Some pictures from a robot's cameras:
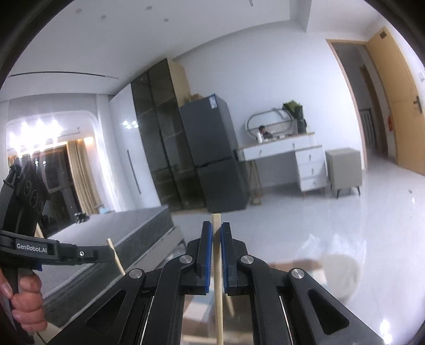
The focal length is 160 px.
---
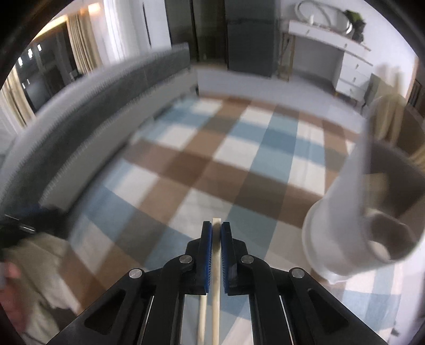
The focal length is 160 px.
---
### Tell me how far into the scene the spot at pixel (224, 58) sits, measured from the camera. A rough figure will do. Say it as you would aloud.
five feet

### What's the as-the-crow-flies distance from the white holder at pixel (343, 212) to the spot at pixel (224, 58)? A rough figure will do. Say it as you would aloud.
seven feet

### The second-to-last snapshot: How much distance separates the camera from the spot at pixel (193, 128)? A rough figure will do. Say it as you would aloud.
six feet

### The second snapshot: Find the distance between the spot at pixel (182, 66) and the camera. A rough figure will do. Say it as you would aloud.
three feet

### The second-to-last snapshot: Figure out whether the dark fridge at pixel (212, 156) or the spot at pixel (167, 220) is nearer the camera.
the spot at pixel (167, 220)

